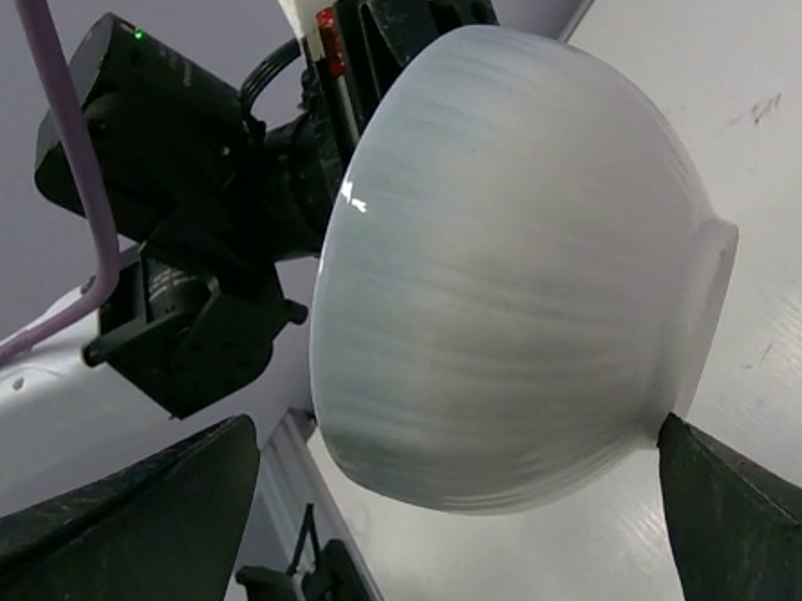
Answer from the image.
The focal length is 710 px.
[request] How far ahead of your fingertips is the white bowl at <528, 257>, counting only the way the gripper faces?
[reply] 12 mm
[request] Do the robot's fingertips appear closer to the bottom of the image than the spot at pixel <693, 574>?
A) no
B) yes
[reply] A
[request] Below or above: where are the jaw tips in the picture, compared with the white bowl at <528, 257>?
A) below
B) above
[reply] A
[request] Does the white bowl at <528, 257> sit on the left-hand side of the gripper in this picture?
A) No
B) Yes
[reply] A
